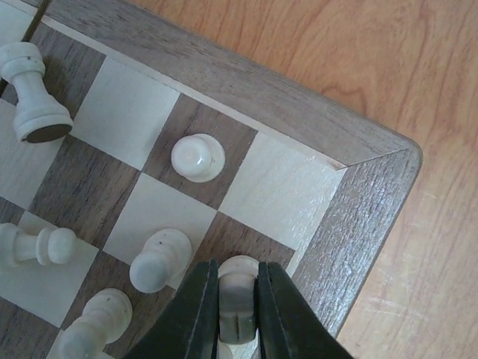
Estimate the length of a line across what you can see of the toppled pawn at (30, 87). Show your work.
Real size: about 3.3 cm
Opposite edges: (16, 43), (48, 141)
Size in the image = sqrt((48 - 16)^2 + (141 - 43)^2) = 103 px
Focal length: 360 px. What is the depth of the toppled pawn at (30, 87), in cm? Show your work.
Depth = focal length * real size / size in the image = 360 * 3.3 / 103 = 11.5 cm
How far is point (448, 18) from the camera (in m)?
0.148
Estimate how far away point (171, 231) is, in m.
0.120
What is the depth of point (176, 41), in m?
0.126
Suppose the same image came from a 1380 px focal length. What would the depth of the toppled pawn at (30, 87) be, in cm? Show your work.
Depth = focal length * real size / size in the image = 1380 * 3.3 / 103 = 44.2 cm
